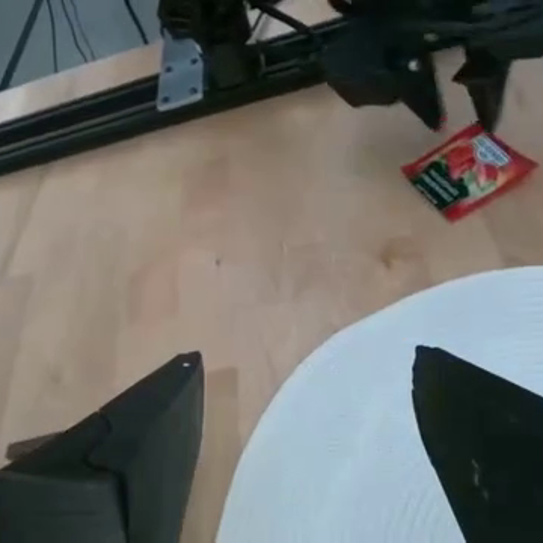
### Give the straight-line distance between the red sachet and the tool tip.
approx. 305mm

